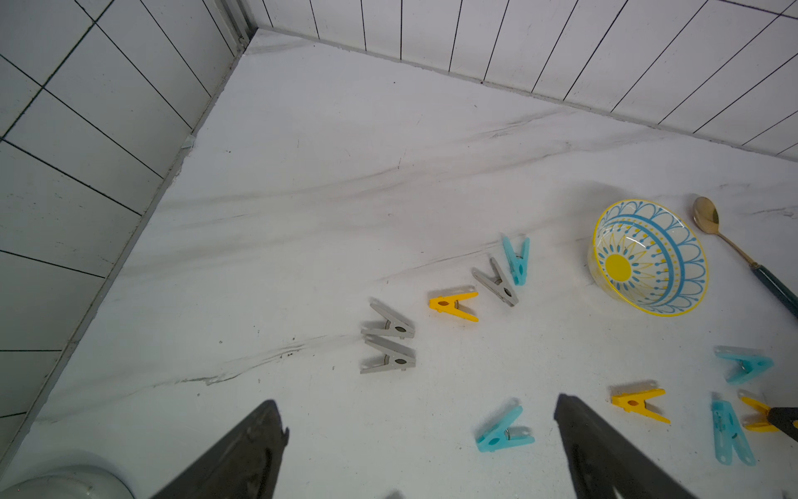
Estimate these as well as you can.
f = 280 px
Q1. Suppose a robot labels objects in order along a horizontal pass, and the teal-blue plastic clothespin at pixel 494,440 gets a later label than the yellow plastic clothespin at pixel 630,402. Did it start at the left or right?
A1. right

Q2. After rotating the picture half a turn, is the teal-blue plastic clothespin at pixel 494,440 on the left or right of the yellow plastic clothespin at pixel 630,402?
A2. right

